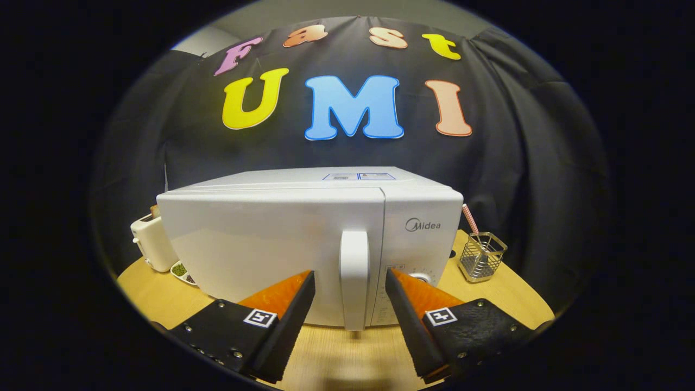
Query: distance from camera to the microwave at (x=271, y=244)? Measure in mm.
Result: 140mm
Query: Compute the depth of point (x=281, y=211) in camera coordinates. Measure in mm.
Result: 130mm
Query: How far away does point (x=424, y=295) sit from the point where this was shot? Measure in mm.
Result: 94mm
Query: Which is further off, point (x=223, y=149) or point (x=278, y=241)?
Result: point (x=223, y=149)
Query: What's the distance to point (x=343, y=141) from the camera position? Measure in mm.
Result: 570mm
Query: Q: distance between the microwave at (x=271, y=244) and point (x=281, y=211)? Measure in mm.
Result: 39mm
Query: Compute the norm of the vector from point (x=343, y=141) to point (x=299, y=231). Measure in mm.
Result: 508mm
